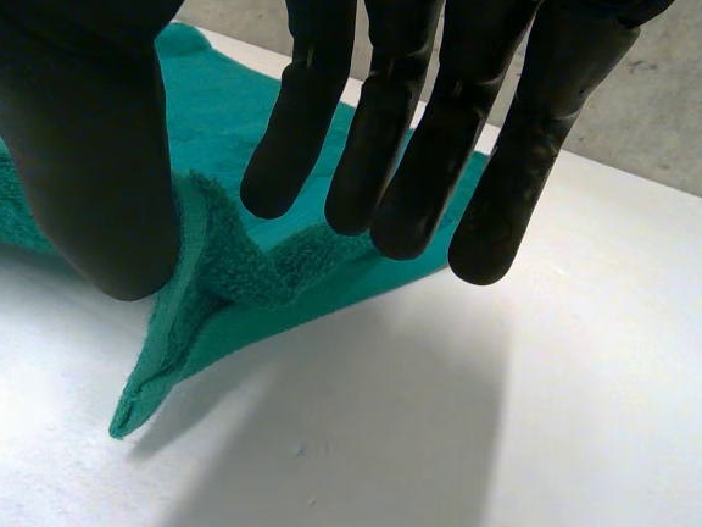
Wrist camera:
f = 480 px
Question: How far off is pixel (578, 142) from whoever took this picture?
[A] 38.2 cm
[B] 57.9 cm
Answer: [B] 57.9 cm

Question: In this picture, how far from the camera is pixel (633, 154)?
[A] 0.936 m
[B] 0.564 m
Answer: [B] 0.564 m

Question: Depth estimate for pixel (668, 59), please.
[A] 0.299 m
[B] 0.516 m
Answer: [B] 0.516 m

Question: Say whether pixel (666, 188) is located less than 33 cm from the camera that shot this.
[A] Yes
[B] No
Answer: [B] No

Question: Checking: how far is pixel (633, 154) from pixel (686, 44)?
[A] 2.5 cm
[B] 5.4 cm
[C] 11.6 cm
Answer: [C] 11.6 cm

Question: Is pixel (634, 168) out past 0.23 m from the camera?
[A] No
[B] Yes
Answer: [B] Yes

